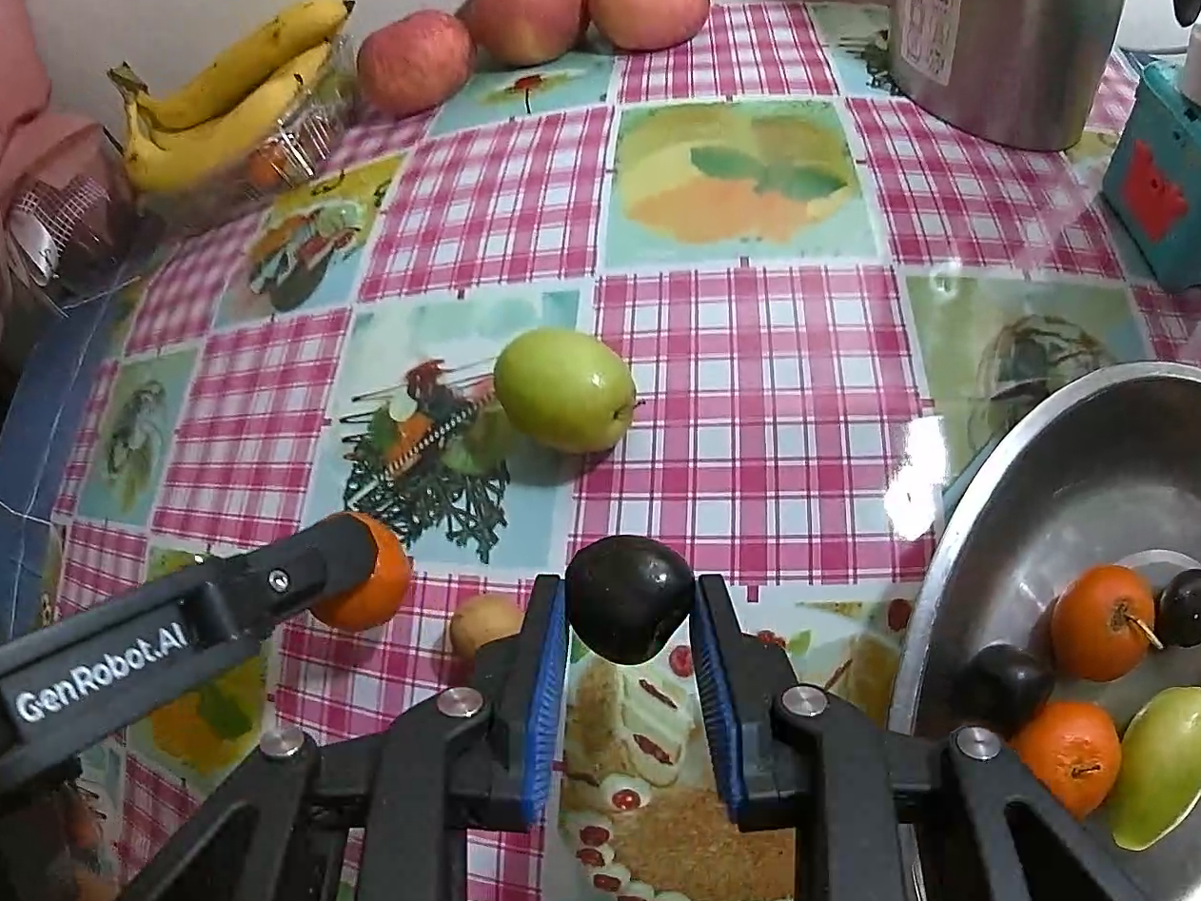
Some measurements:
1. If a torch held at the camera lights two identical objects, which ends up lit more weakly, the dark plum or the green apple?
(a) the green apple
(b) the dark plum
a
2. Which wording, closer to or farther from, turns 'the dark plum is ___ the lens than the green apple' into an incorrect statement?
(a) closer to
(b) farther from
b
